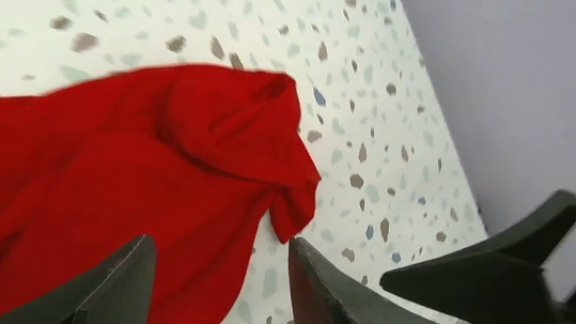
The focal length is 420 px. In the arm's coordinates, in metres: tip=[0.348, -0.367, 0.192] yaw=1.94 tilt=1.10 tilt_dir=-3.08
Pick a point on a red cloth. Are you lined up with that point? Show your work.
Red cloth: at (20, 189)
Where the gripper would land, going straight down: (101, 247)
Error right in the image ≈ -0.057 m
Error up in the image ≈ 0.033 m
Image right, in the arm's axes = (cos(yaw), sin(yaw)) = (cos(1.94), sin(1.94)) = (-0.361, 0.933)
Image up, in the arm's axes = (-sin(yaw), cos(yaw)) = (-0.933, -0.361)
Move = error right × image right + error up × image up = -0.057 × (-0.361, 0.933) + 0.033 × (-0.933, -0.361) = (-0.010, -0.065) m
New position = tip + move = (0.348, -0.367) + (-0.010, -0.065) = (0.338, -0.432) m
Length of the move = √((-0.010)² + (-0.065)²) = 0.066 m
Lined up (within 0.02 m)? 0.066 ≥ 0.02, so no
